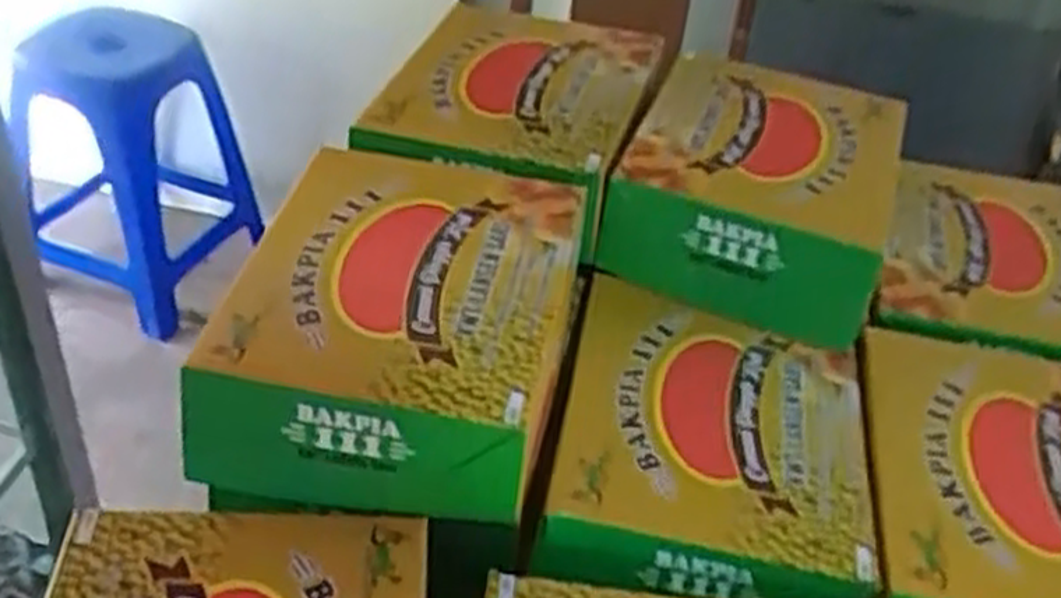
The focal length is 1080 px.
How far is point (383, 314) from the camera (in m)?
0.42
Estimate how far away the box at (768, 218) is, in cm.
54.7
